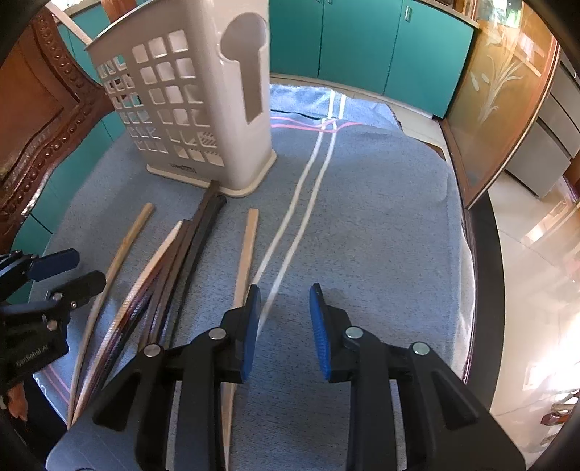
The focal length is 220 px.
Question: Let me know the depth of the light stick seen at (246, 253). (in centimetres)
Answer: ~13.8 centimetres

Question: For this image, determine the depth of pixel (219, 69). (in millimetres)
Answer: ~83 millimetres

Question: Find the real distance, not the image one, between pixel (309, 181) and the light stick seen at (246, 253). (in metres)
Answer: ~0.074 metres

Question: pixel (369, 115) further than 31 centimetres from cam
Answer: no

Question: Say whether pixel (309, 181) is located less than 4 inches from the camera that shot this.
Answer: no

